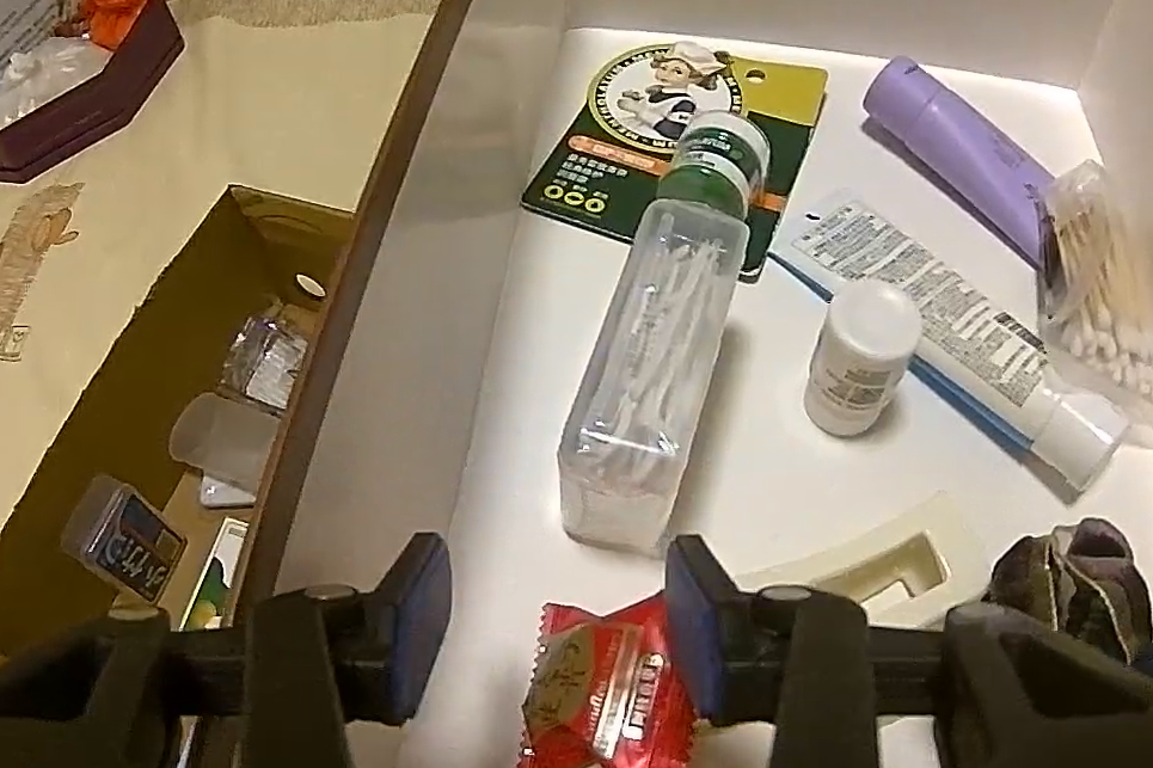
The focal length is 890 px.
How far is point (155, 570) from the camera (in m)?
0.490
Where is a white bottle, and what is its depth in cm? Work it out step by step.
Position in the image: (870, 333)
Opposite edges: (817, 338), (898, 377)
Size in pixels = √((898 − 817)² + (377 − 338)²) = 90 px
Actual size ≈ 2.4 cm
Depth = focal length × actual size / size in pixels = 890 × 2.4 / 90 = 23.7 cm
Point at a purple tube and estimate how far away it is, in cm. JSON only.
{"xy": [976, 160], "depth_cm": 29.5}
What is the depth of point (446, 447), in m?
0.246
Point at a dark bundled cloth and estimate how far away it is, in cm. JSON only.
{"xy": [1075, 581], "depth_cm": 17.2}
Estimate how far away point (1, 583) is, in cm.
40.5
